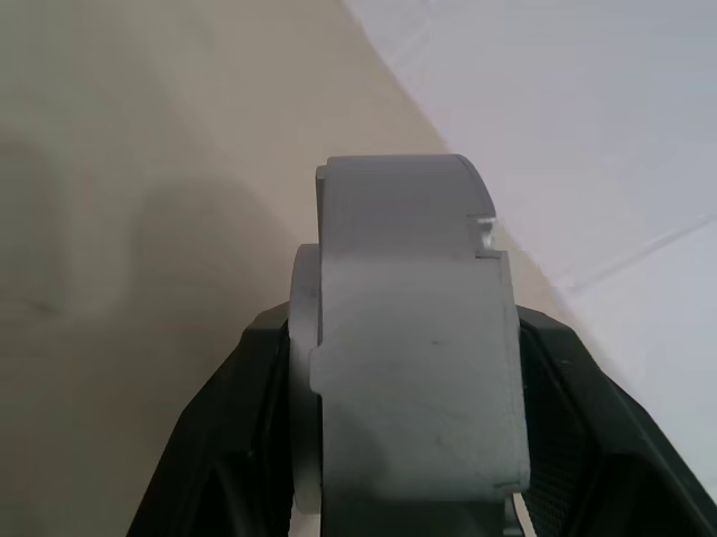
From where this photo was taken, how far away is the point at (404,392) in millimeters? Answer in a sentence.
Answer: The camera is separated from the point at (404,392) by 63 mm.
So how far is the point at (404,392) from the point at (548,361) in millimeters? Answer in a sentence.
Answer: distance from the point at (404,392) to the point at (548,361) is roughly 25 mm
What depth would a depth sensor at the camera report for the point at (502,330) in millimeters? Answer in a sentence.
Answer: The camera sees the point at (502,330) at a depth of 66 mm.
